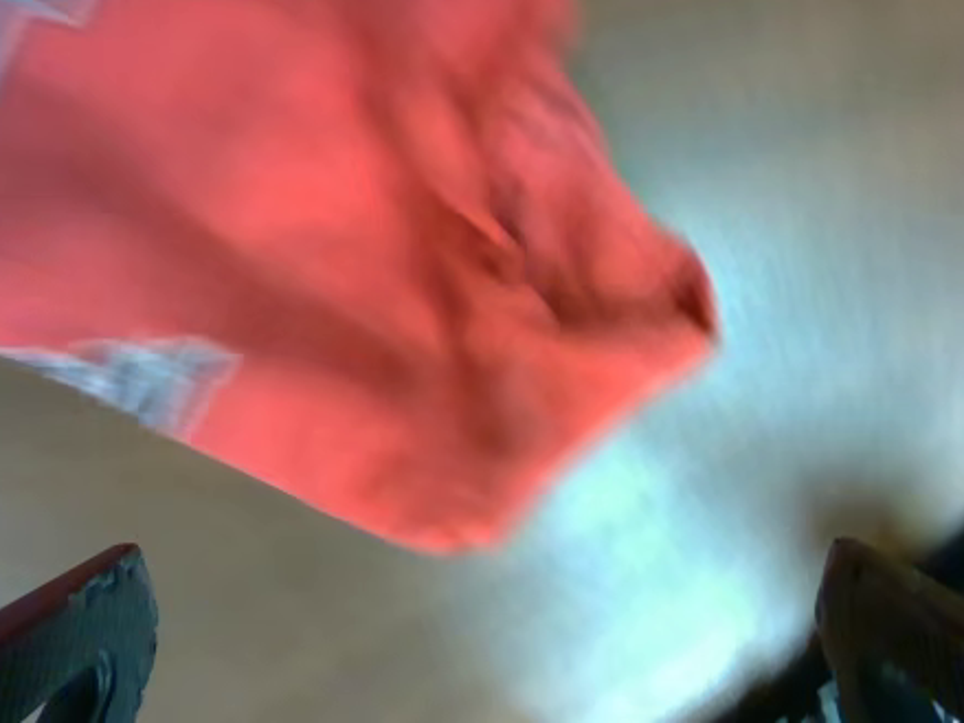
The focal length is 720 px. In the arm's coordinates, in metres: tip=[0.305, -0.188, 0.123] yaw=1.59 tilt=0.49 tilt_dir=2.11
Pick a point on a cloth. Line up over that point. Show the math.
Cloth: at (214, 165)
Where the gripper would land: (304, 356)
Error right in the image ≈ -0.021 m
Error up in the image ≈ 0.053 m
Image right, in the arm's axes = (cos(yaw), sin(yaw)) = (cos(1.59), sin(1.59)) = (-0.019, 1.000)
Image up, in the arm's axes = (-sin(yaw), cos(yaw)) = (-1.000, -0.019)
Move = error right × image right + error up × image up = -0.021 × (-0.019, 1.000) + 0.053 × (-1.000, -0.019) = (-0.053, -0.022) m
Target = tip + move = (0.305, -0.188) + (-0.053, -0.022) = (0.252, -0.210) m
Distance to move = √((-0.053)² + (-0.022)²) = 0.057 m
Lined up before moving (within 0.02 m)? 0.057 ≥ 0.02, so no
